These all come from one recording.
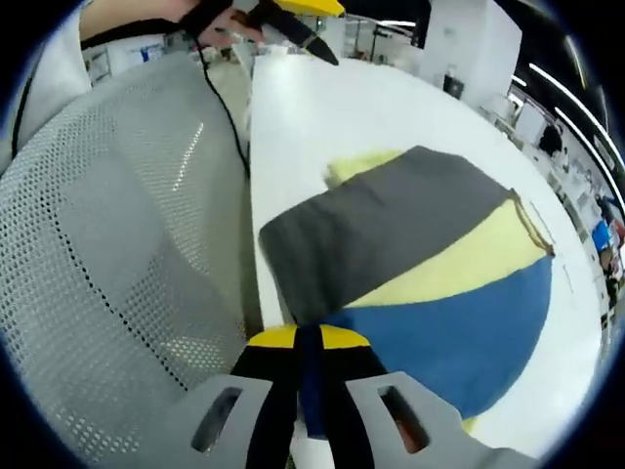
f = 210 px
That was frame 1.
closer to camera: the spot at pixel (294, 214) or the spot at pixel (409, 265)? the spot at pixel (409, 265)
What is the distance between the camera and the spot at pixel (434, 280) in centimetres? roughly 13.6 cm
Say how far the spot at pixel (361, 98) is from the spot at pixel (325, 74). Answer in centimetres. roughly 31.0 cm
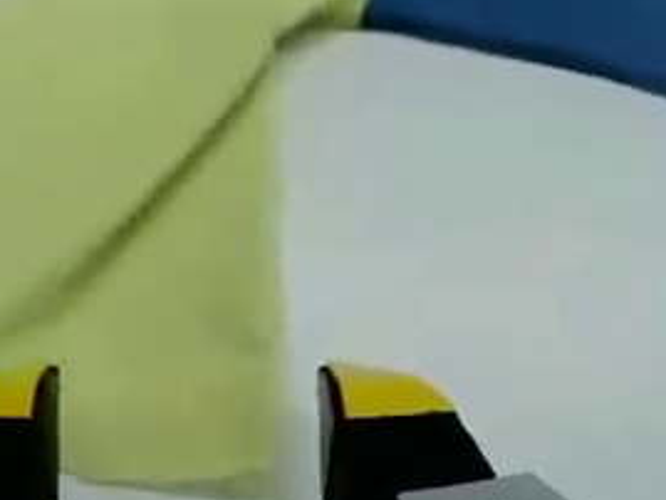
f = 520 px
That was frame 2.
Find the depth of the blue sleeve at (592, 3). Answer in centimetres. roughly 20.9 cm
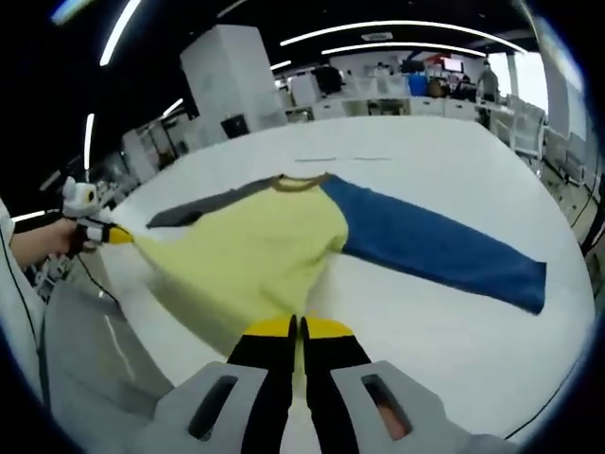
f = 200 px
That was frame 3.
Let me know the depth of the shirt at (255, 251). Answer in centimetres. roughly 28.4 cm
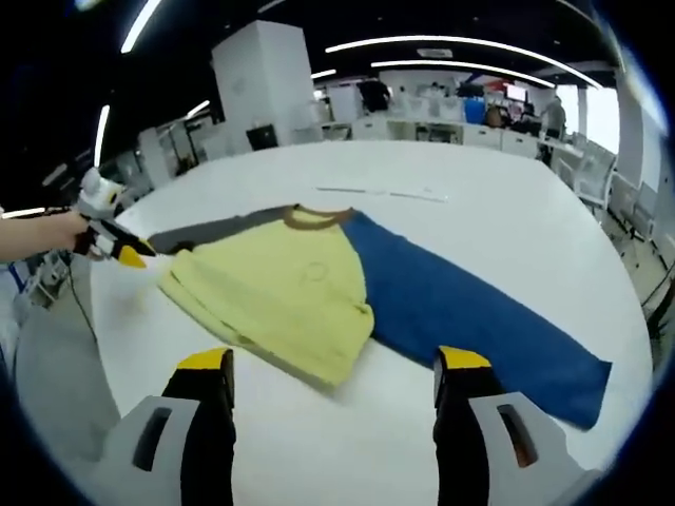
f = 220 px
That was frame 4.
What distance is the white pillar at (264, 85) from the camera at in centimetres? roughly 217.3 cm
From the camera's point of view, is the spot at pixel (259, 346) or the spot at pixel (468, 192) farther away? the spot at pixel (468, 192)
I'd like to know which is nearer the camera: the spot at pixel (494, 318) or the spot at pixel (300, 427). the spot at pixel (300, 427)
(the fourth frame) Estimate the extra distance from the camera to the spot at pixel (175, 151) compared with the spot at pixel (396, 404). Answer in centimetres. roughly 440.9 cm
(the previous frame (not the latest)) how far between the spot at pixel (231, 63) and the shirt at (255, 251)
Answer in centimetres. roughly 309.7 cm
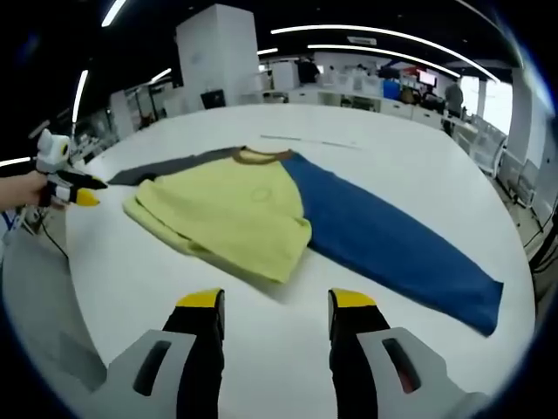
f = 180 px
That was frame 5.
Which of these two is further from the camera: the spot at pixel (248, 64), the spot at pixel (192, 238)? the spot at pixel (248, 64)
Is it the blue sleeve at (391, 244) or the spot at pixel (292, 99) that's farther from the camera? the spot at pixel (292, 99)
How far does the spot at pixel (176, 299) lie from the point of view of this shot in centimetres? roughly 15.2 cm
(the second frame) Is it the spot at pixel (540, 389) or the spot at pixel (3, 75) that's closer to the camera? the spot at pixel (540, 389)
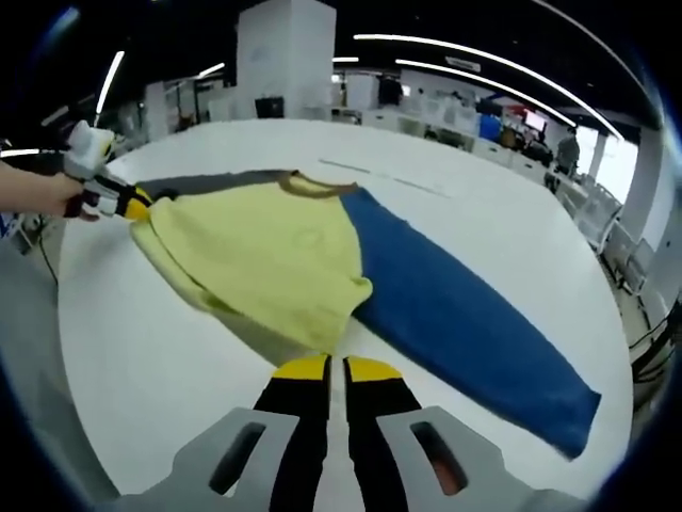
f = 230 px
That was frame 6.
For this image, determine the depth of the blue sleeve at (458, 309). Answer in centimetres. roughly 17.5 cm
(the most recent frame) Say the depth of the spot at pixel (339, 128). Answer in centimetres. roughly 83.5 cm
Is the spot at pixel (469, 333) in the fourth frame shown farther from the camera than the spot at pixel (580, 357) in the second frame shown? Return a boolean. true
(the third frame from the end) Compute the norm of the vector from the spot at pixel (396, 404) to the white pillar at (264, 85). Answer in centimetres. roughly 318.2 cm
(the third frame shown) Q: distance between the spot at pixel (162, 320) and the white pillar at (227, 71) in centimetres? roughly 318.3 cm
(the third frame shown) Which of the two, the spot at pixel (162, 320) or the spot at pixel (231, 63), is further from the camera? the spot at pixel (231, 63)
